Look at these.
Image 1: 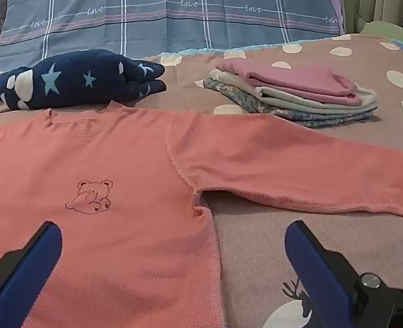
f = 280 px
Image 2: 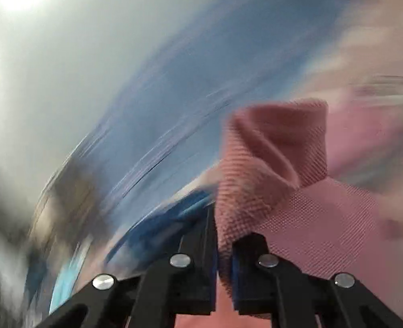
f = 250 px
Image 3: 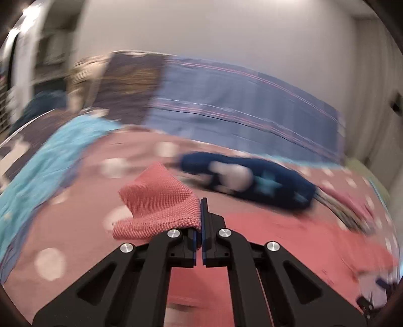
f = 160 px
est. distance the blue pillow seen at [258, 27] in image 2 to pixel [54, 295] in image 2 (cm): 131.4
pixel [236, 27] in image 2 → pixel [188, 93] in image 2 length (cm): 32.6
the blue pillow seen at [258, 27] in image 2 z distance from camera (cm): 81.3
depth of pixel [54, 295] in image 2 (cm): 74.6
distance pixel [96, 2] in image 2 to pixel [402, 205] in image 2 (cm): 139.8
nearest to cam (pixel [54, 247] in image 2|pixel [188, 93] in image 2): pixel [188, 93] in image 2
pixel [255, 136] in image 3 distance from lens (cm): 81.5
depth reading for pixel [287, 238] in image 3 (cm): 25.0
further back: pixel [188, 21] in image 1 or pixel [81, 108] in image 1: pixel [188, 21] in image 1
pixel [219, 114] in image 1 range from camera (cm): 37.6
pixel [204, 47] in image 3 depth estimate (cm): 83.6
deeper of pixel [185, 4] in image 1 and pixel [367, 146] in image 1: pixel [185, 4] in image 1
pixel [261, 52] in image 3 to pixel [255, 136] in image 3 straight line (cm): 65.0
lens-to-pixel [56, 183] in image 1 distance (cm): 28.5
